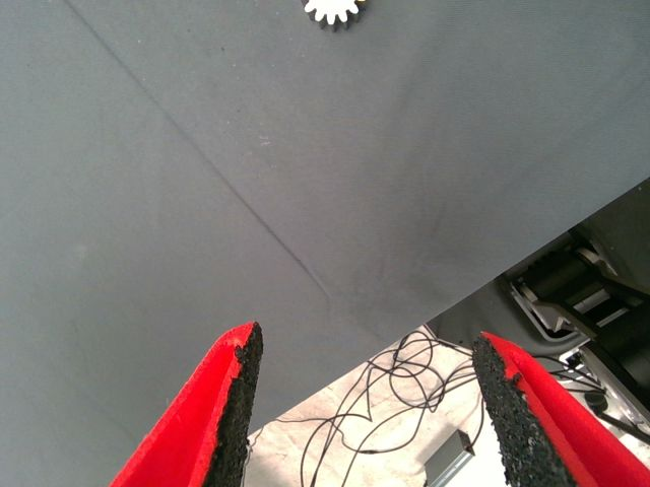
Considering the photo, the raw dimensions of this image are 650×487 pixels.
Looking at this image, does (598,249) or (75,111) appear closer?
(75,111)

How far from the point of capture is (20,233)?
1.062 feet

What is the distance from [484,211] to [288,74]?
0.564 feet

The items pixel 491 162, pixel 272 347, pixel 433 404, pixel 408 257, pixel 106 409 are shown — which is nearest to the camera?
pixel 491 162

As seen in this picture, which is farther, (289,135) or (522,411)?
(289,135)

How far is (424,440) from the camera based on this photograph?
1424 mm

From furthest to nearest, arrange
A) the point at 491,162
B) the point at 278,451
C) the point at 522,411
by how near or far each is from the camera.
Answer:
the point at 278,451
the point at 491,162
the point at 522,411

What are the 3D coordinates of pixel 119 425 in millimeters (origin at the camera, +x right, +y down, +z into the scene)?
(-207, 174, 381)

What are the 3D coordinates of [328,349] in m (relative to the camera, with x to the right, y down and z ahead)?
(-0.003, 0.088, 0.339)

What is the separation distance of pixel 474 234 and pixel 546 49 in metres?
0.132

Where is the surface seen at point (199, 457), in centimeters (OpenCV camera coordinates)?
(-2.1, 3.3, 6.1)

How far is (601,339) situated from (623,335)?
0.029 meters

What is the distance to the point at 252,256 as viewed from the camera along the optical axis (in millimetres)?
317

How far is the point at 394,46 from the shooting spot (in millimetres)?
261

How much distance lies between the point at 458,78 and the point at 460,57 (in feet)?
0.043

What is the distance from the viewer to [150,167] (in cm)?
29.8

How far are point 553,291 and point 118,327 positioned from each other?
0.831 m

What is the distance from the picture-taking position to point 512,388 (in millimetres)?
78

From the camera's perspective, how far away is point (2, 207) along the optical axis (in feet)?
1.042

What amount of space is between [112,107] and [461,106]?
0.820 feet

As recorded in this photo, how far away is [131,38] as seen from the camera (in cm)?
26.9

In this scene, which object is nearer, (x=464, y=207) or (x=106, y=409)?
(x=464, y=207)

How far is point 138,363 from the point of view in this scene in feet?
1.167
